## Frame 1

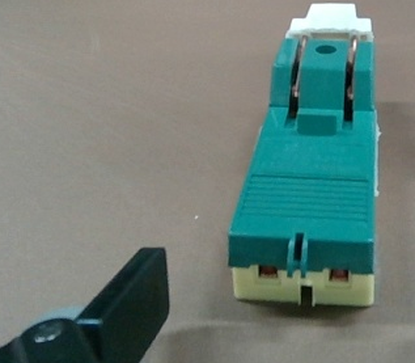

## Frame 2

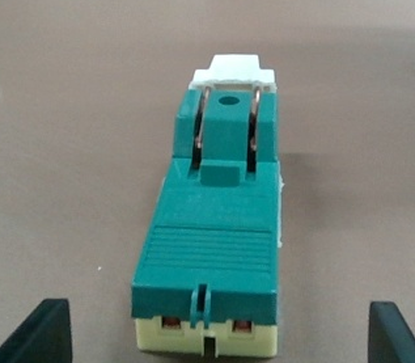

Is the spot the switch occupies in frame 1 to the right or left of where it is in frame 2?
right

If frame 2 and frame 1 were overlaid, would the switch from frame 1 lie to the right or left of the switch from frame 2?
right

